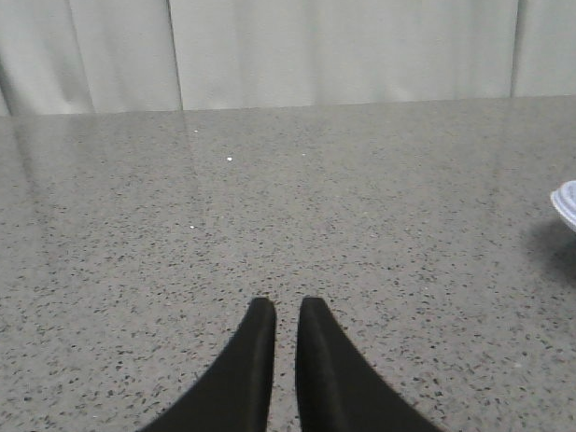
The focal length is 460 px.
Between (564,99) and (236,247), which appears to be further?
(564,99)

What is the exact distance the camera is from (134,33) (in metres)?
0.571

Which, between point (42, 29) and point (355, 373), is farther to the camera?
point (42, 29)

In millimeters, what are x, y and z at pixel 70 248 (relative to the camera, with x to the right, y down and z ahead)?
(-145, 22, 311)

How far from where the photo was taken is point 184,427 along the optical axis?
64mm

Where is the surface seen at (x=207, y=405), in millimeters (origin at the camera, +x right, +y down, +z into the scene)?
(-12, 28, 70)

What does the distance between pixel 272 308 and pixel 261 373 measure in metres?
0.026

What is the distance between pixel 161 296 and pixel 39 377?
0.225 ft

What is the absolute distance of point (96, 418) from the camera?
0.190 metres

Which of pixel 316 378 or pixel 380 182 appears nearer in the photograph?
pixel 316 378

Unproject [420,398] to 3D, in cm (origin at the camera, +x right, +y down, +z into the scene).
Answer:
(5.4, 7.4, 19.2)

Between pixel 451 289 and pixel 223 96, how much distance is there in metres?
0.445

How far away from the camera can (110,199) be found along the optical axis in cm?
37.7

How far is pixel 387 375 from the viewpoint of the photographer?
0.665 feet

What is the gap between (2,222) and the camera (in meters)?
0.349

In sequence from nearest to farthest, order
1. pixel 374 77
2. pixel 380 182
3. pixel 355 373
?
1. pixel 355 373
2. pixel 380 182
3. pixel 374 77

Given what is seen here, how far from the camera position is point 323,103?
2.049 ft

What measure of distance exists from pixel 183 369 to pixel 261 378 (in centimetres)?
14.5

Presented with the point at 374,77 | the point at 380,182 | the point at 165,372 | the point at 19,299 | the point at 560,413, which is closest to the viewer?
the point at 560,413

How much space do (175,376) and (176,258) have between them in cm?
9.8

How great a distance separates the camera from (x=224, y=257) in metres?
0.291

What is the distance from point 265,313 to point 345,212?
243 millimetres

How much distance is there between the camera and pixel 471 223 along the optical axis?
1.031 ft
